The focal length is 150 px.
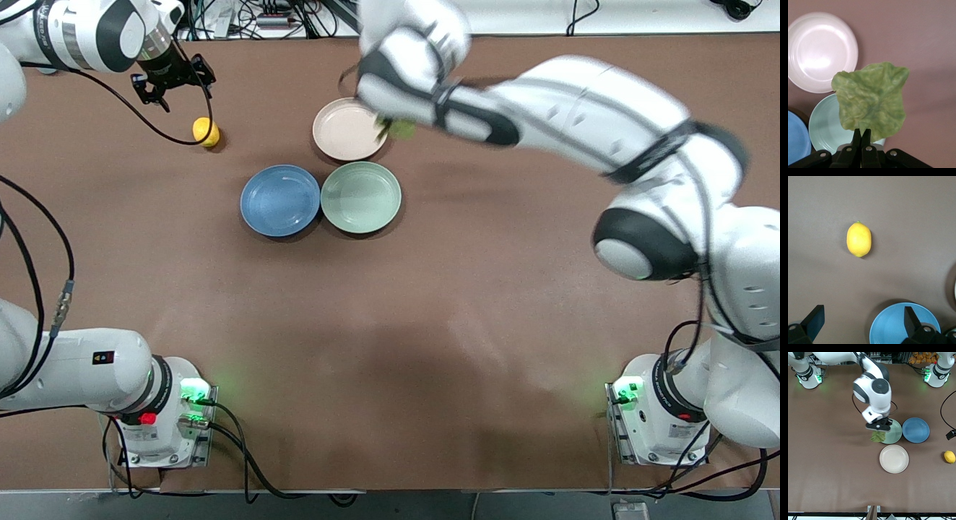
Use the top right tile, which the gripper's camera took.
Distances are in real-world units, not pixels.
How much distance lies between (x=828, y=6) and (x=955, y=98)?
15.97 inches

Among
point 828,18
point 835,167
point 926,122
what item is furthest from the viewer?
point 926,122

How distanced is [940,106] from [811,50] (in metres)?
0.365

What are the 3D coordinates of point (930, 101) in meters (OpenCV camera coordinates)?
(0.152, 0.047, 0.386)

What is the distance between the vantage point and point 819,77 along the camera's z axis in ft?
1.267

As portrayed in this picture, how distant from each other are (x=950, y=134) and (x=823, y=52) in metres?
0.396

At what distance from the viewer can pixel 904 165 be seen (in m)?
0.095

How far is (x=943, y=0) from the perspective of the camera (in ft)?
1.192

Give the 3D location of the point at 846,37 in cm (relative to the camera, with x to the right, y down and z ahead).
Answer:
(-6.5, -11.7, 37.0)

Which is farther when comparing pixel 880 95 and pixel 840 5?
pixel 840 5

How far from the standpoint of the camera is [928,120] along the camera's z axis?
1.280 ft

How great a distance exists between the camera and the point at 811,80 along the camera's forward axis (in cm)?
38.5

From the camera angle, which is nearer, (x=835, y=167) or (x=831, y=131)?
(x=835, y=167)

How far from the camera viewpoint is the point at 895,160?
0.101 meters

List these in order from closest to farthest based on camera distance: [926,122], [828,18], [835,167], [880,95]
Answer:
[835,167] → [880,95] → [828,18] → [926,122]

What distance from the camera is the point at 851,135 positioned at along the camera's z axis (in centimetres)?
39.8

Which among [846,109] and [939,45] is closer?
[846,109]

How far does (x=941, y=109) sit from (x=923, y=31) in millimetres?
206

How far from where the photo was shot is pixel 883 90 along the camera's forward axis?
15.8cm

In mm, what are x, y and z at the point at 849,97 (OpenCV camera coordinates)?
(-24, 14, 160)

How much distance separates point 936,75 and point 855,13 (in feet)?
0.859

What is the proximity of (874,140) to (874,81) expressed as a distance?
0.062 metres

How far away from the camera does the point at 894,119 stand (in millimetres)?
160
